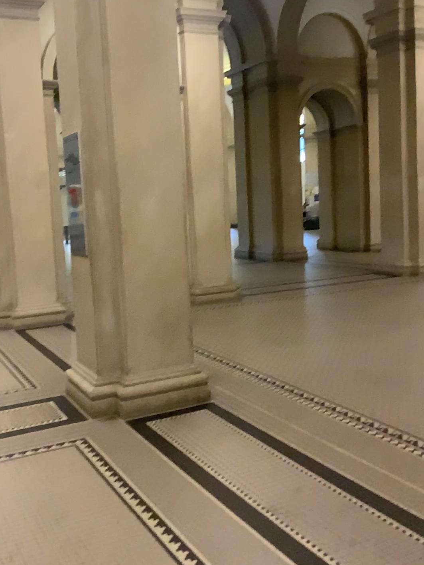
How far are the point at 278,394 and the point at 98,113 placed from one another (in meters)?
2.43

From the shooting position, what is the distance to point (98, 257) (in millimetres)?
4713

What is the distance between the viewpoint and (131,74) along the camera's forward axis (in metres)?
4.44

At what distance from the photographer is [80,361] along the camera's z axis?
489 centimetres

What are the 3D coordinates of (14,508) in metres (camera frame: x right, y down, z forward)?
(-0.99, 1.14, 3.23)

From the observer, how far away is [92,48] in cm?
436

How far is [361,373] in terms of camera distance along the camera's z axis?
16.5 feet

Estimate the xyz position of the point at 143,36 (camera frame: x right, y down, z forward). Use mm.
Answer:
(-487, -1760, 4441)

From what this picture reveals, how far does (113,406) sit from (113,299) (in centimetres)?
78

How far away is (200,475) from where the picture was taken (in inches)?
140

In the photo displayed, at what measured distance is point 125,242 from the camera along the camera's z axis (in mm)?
4626

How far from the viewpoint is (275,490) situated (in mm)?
3340

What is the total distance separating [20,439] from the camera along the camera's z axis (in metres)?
4.12

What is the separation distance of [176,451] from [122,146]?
84.0 inches

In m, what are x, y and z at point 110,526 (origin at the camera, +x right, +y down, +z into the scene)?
(-0.48, 1.14, 3.03)

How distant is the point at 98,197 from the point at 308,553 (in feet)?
9.30
